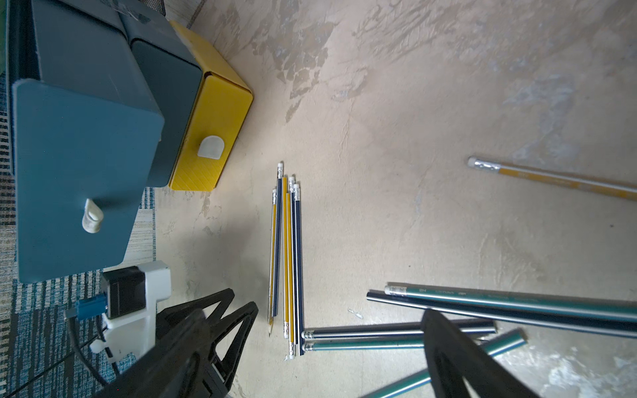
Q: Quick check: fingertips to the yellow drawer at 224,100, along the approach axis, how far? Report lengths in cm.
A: 27.4 cm.
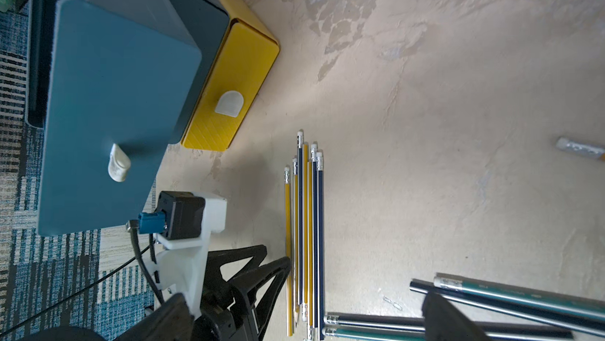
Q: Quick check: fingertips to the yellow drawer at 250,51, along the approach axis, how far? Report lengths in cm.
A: 27.4 cm.
